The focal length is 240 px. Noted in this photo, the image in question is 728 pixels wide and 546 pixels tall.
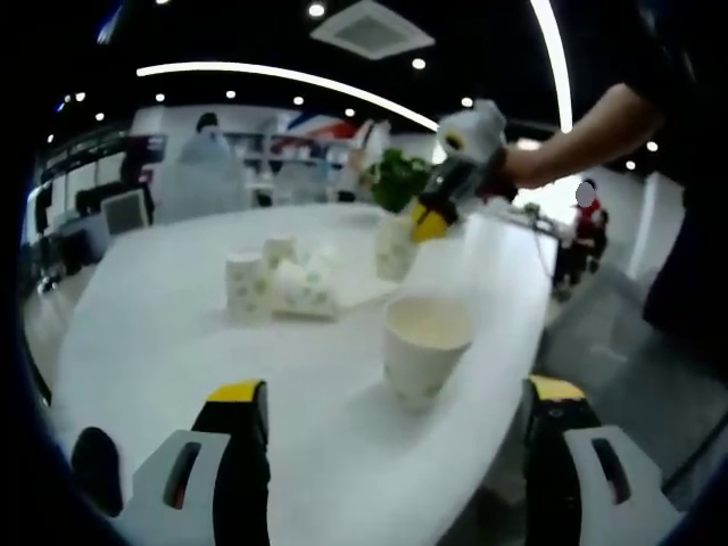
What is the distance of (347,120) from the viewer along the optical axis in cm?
525.9

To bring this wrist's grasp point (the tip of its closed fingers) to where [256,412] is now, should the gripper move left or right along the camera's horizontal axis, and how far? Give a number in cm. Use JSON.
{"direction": "left", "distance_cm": 4.9}

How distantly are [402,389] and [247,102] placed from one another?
220.51 inches

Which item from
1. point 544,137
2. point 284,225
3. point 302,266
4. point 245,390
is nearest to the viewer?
point 245,390

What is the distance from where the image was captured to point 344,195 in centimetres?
153.6

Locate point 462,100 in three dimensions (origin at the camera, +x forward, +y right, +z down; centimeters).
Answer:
(360.7, 146.9, -347.0)

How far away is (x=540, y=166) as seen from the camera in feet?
0.821

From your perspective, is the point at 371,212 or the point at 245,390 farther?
the point at 371,212

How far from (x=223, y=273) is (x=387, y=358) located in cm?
37.9

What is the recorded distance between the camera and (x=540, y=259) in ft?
2.687

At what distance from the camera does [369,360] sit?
255 millimetres

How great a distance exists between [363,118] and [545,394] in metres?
6.574

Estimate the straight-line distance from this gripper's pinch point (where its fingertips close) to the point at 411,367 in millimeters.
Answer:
49

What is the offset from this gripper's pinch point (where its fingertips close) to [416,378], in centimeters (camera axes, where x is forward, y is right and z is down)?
(4.5, 2.5, 2.3)

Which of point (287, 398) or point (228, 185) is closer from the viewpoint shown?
point (287, 398)

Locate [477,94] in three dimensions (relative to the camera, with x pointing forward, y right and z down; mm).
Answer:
(3231, 1639, -3343)

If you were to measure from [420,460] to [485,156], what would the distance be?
314mm

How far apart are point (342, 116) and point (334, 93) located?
67.1cm

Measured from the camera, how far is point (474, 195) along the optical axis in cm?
26.6

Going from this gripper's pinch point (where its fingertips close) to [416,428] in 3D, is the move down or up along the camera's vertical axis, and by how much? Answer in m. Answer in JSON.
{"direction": "down", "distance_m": 0.078}

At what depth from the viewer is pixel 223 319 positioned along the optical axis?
27.1cm

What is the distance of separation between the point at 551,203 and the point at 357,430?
485.1 centimetres

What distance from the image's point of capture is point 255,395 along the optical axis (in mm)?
83

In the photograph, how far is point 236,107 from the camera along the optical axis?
3196 mm

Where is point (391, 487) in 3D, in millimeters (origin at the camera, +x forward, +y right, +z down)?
(127, 4, 150)

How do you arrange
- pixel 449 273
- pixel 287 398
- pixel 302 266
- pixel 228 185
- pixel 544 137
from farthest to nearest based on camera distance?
pixel 544 137
pixel 228 185
pixel 449 273
pixel 302 266
pixel 287 398

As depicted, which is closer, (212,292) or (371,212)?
(212,292)
